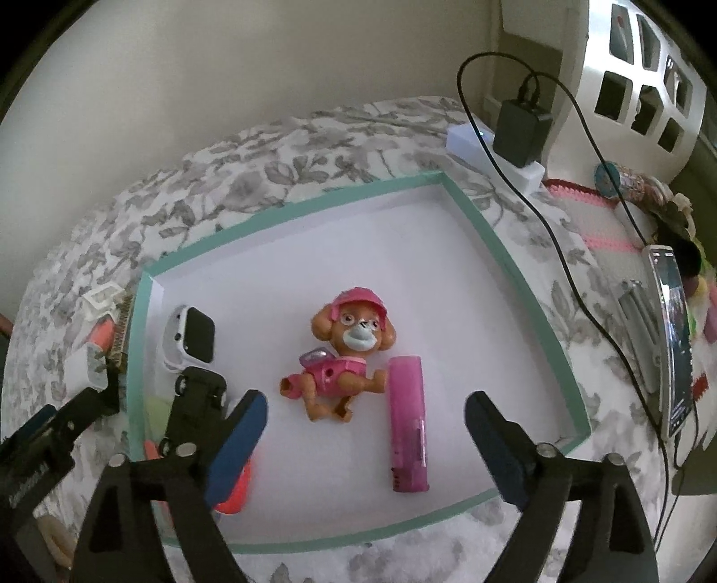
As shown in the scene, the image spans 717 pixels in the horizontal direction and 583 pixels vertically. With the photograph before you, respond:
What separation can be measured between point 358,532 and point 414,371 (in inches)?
4.00

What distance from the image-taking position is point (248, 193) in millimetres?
266

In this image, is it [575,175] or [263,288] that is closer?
[263,288]

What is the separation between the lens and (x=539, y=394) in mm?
150

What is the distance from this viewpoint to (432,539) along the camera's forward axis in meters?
0.120

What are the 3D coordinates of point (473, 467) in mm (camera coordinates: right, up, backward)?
(65, -90, -137)

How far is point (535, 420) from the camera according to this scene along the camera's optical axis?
0.470 feet

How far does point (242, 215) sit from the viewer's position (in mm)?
251

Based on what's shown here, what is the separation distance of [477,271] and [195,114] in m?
0.534

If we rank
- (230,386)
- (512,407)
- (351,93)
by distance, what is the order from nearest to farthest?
(512,407), (230,386), (351,93)

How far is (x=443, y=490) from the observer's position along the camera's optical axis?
0.133 m

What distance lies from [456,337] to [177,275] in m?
0.247

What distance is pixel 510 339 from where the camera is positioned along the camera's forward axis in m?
0.168

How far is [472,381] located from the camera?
16.0 cm

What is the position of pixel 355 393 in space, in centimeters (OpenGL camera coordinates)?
(-0.4, -4.1, -14.2)

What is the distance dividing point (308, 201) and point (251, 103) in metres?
0.355

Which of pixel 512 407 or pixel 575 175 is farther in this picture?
pixel 575 175
